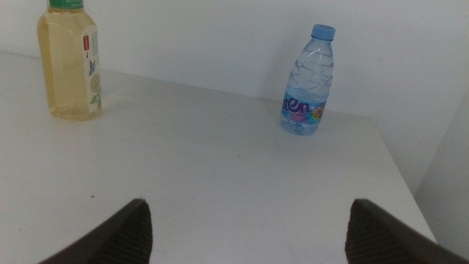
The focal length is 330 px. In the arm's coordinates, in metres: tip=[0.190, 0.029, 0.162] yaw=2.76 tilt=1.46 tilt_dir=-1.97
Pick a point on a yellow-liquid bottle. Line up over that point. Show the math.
Yellow-liquid bottle: at (67, 36)
Spot straight below the gripper: below the image
Offset right in the image ~ -0.215 m
Offset up in the image ~ 0.335 m
Image right, in the arm's axes = (cos(yaw), sin(yaw)) = (cos(2.76), sin(2.76)) = (-0.928, 0.372)
Image up, in the arm's axes = (-sin(yaw), cos(yaw)) = (-0.372, -0.928)
Move = offset right * image right + offset up * image up = -0.215 * (-0.928, 0.372) + 0.335 * (-0.372, -0.928) = (0.075, -0.391) m
Target = tip + move = (0.190, 0.029) + (0.075, -0.391) = (0.265, -0.362) m
Length of the move = sqrt(0.075**2 + (-0.391)**2) = 0.398 m
Lined up already (within 0.02 m)? 0.398 >= 0.02, so no
